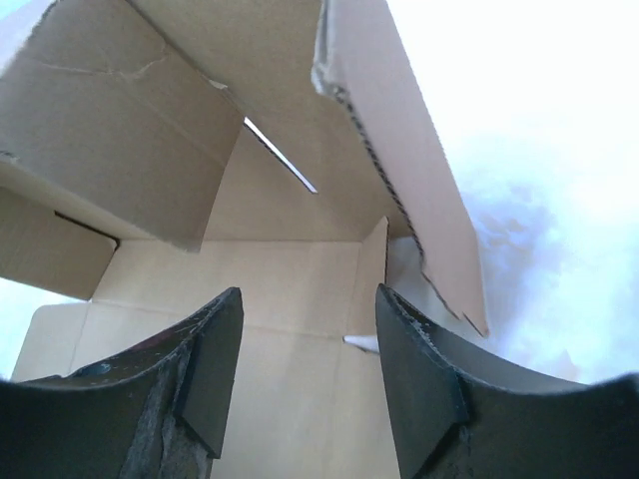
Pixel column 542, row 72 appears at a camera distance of 22 cm.
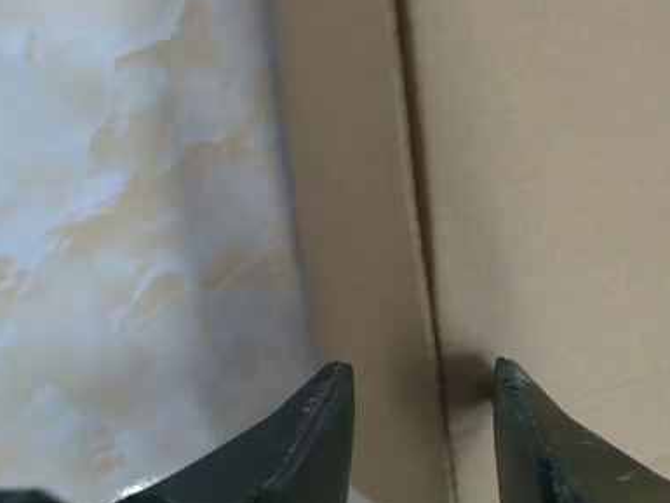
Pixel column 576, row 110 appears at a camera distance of 16 cm.
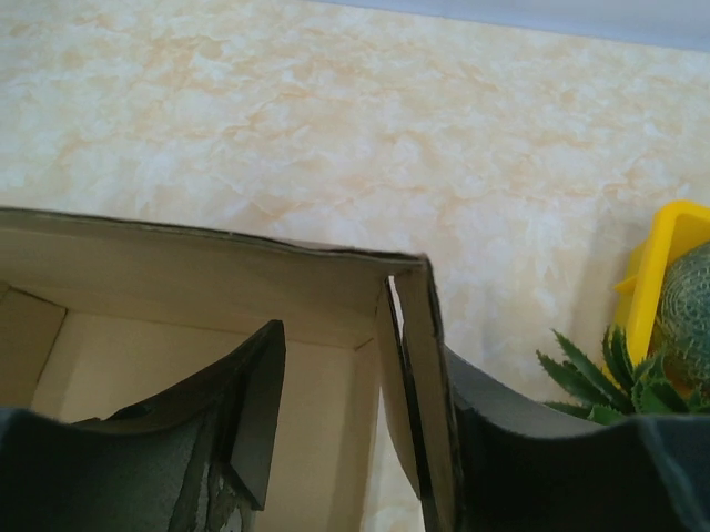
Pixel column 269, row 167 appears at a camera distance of 39 cm.
